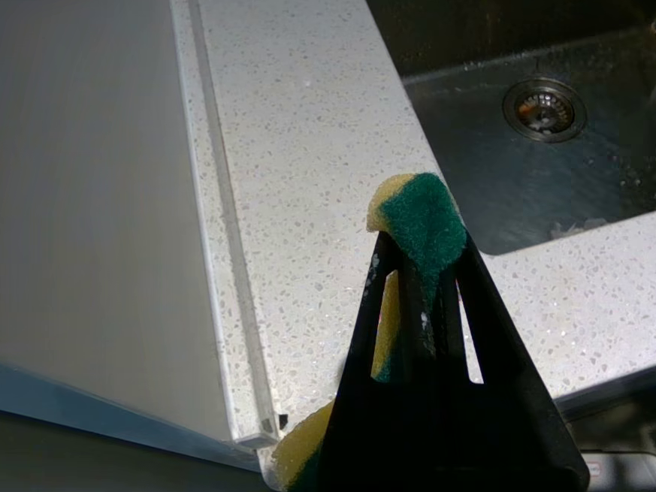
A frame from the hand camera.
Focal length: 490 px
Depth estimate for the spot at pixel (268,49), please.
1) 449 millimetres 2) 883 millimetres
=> 1
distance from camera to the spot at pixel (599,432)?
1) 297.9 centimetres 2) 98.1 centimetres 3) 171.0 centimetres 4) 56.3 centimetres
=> 2
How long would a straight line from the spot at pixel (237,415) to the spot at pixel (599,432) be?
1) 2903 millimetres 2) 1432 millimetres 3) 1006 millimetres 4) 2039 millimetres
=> 3
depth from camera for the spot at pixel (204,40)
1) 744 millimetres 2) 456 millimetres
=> 2
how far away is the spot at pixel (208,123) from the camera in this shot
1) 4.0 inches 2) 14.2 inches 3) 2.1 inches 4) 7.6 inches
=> 2
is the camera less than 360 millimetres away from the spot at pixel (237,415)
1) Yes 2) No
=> 1
